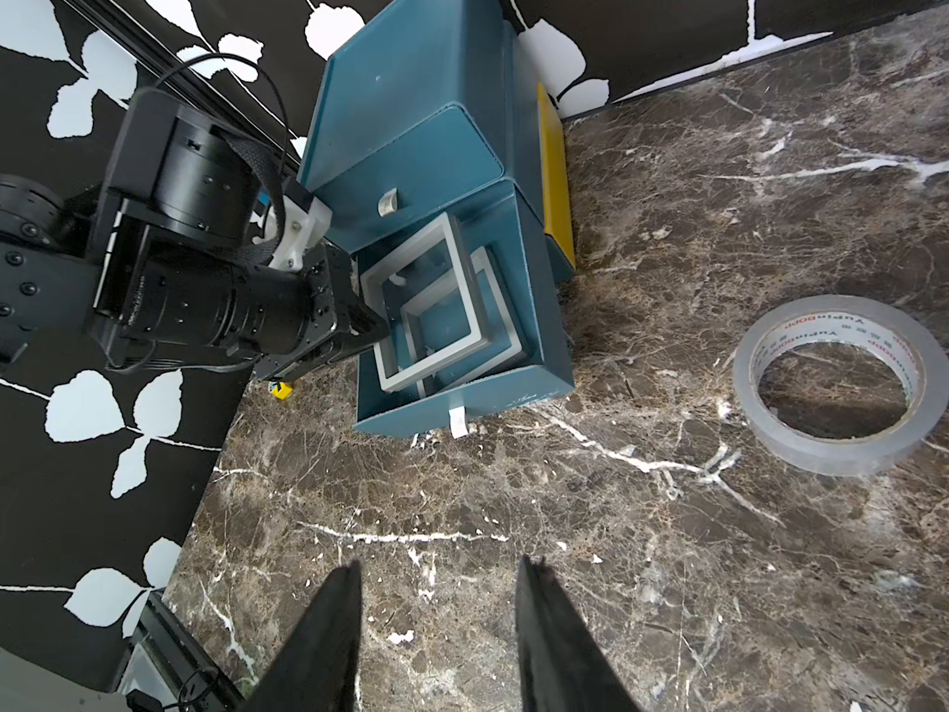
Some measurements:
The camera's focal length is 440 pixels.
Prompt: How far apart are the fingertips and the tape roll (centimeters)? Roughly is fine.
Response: Around 32 cm, I'd say.

